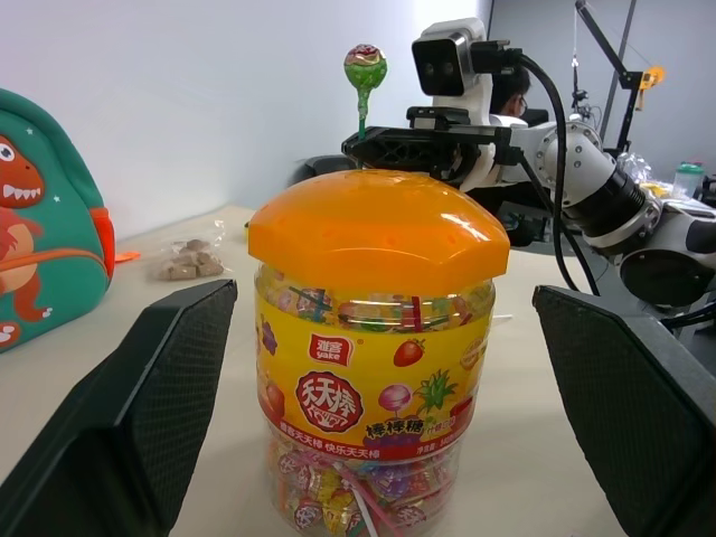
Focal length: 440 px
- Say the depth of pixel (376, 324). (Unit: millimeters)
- ~186 mm
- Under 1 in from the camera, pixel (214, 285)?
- No
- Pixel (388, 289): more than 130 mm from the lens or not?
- Yes
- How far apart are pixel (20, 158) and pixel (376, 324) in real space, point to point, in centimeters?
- ~44.3 cm
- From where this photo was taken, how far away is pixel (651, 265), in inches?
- ~14.0 in
